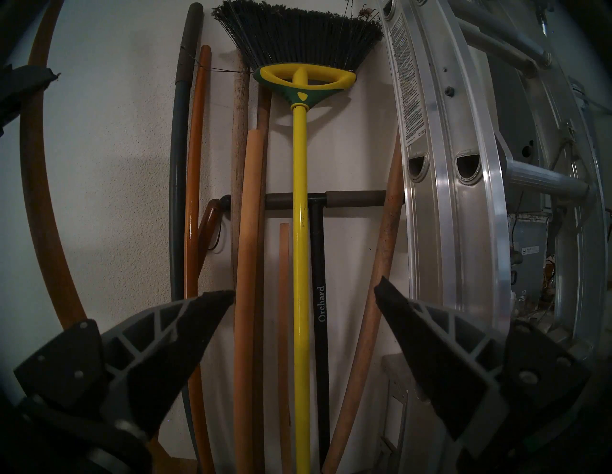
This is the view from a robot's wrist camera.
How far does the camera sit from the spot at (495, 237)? around 20 cm
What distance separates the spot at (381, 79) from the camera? around 53 cm
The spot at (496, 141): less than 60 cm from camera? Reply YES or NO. YES
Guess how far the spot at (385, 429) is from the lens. around 49 cm
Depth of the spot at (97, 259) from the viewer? around 45 cm
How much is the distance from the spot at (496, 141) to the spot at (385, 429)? around 65 cm
